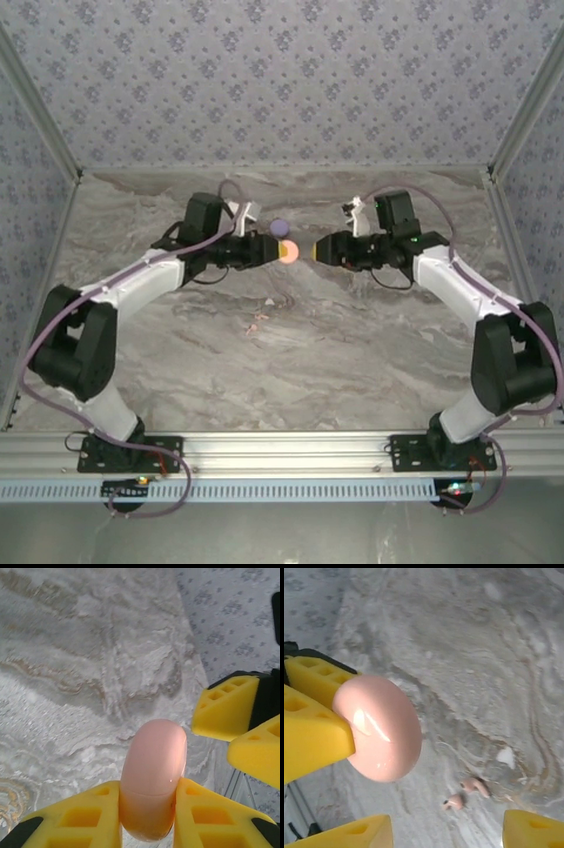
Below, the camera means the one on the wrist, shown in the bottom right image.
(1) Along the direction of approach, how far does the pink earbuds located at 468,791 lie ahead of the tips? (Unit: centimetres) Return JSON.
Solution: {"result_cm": 16.5}
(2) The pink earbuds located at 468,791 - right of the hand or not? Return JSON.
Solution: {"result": true}
